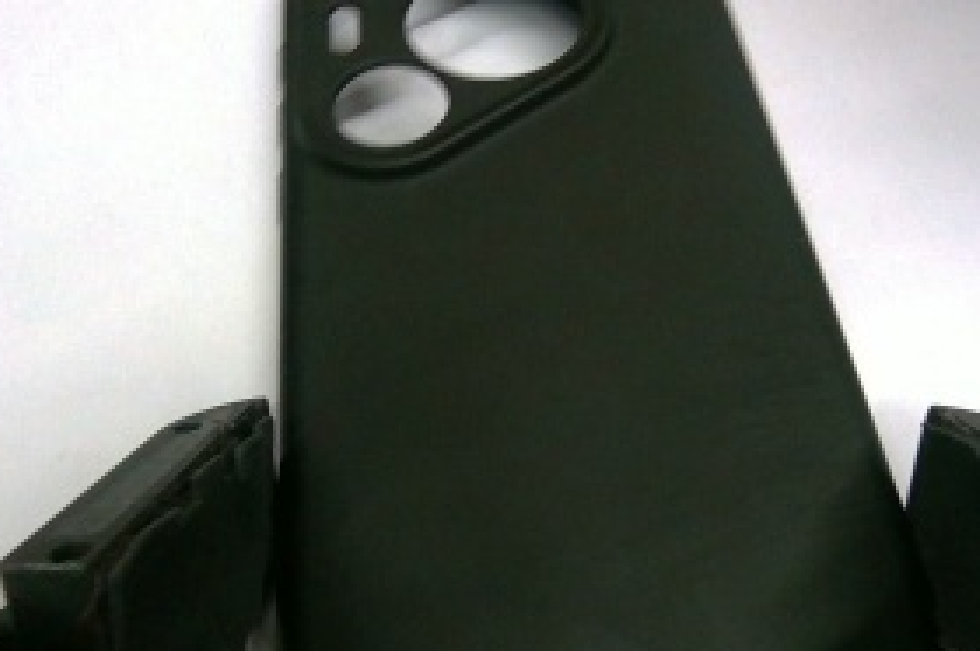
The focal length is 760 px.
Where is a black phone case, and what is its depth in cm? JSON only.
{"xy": [607, 624], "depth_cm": 8.2}
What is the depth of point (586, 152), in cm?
10.9
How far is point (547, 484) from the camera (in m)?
0.089
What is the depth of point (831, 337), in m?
0.097
